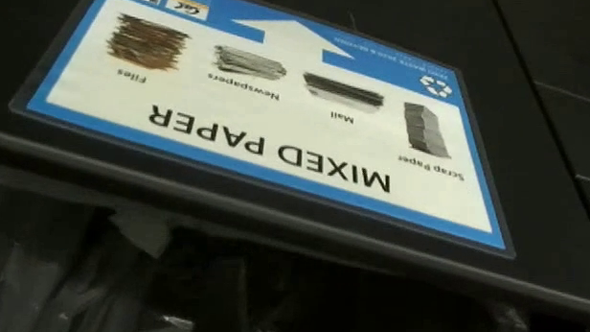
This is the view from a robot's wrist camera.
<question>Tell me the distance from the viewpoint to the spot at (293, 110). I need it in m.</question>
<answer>0.450 m</answer>
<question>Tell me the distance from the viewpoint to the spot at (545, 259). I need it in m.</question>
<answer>0.417 m</answer>
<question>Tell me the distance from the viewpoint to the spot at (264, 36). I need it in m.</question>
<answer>0.517 m</answer>
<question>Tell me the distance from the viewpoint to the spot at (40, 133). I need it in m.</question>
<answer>0.356 m</answer>
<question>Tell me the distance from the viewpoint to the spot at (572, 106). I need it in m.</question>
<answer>0.609 m</answer>
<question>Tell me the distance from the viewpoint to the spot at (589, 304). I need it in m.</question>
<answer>0.401 m</answer>
